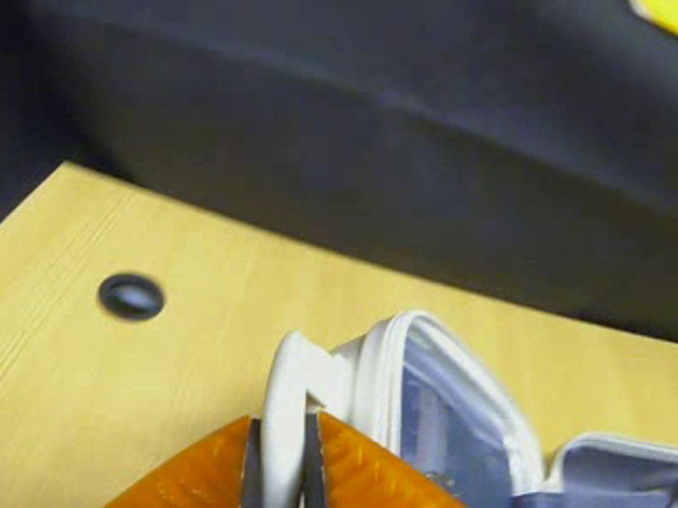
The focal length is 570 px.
(1) For this image, determine the depth of the spot at pixel (643, 402). A rough figure will do.
Solution: 52 centimetres
(2) How far is the spot at pixel (13, 164) located from the spot at pixel (551, 128)? A rough figure will do.
Solution: 52 centimetres
(3) Find the depth of the spot at pixel (13, 164). A rough figure will do.
Solution: 50 centimetres
(4) i need the depth for the spot at pixel (264, 77)
A rough figure will do.
Solution: 43 centimetres
